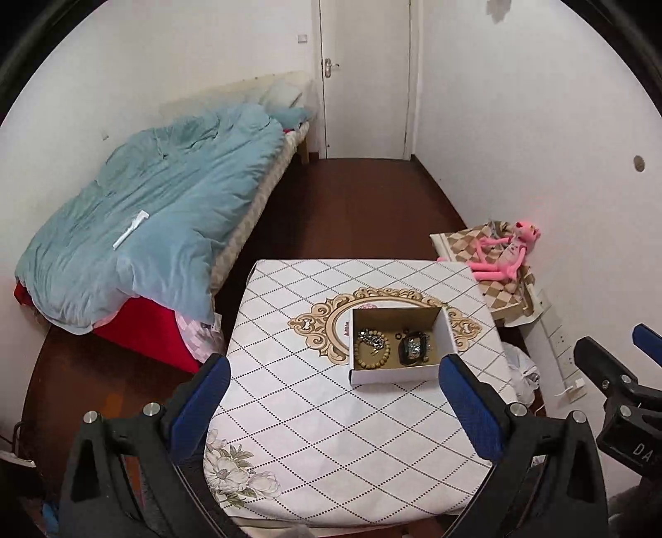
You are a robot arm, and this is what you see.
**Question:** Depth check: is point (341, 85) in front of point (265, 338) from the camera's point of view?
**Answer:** No

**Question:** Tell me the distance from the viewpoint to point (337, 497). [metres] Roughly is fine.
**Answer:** 0.28 m

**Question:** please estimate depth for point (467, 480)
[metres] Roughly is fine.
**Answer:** 0.27 m

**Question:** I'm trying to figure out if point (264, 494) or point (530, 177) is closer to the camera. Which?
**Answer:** Point (264, 494)

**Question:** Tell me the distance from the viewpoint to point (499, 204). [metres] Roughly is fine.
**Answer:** 0.99 m

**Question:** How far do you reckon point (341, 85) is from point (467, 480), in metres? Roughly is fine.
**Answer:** 2.57 m

